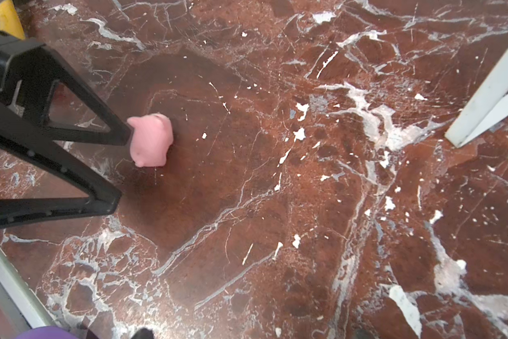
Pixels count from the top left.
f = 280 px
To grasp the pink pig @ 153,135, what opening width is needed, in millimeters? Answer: ~34 mm
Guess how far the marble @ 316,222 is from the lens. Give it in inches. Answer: ~7.7 in
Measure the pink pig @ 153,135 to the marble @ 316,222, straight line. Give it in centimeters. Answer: ~14.4 cm
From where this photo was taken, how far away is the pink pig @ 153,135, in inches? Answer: ~8.9 in
